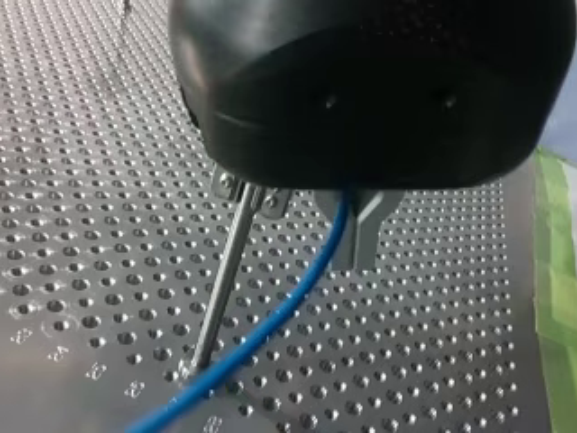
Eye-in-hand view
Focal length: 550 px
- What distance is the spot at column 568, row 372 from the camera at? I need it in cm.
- The image puts the spot at column 568, row 372 at a depth of 35.9 cm.
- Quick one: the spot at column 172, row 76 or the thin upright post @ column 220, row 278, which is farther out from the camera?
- Comparing the thin upright post @ column 220, row 278 with the spot at column 172, row 76, the object at greater depth is the spot at column 172, row 76.
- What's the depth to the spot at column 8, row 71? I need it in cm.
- The image puts the spot at column 8, row 71 at a depth of 48.3 cm.
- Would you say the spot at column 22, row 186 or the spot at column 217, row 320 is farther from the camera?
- Out of the spot at column 22, row 186 and the spot at column 217, row 320, the one further from the camera is the spot at column 22, row 186.
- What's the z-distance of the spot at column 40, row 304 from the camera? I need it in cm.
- From the viewpoint of this photo, the spot at column 40, row 304 is 28.2 cm away.
